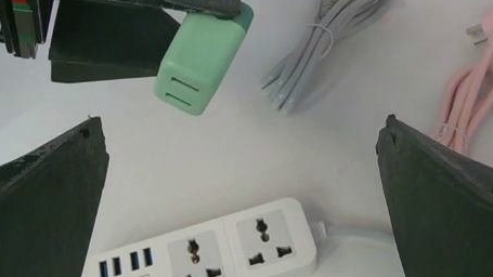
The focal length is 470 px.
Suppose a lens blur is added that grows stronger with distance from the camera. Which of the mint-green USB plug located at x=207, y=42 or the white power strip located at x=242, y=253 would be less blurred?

the mint-green USB plug

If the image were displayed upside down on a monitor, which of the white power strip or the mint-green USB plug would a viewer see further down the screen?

the mint-green USB plug

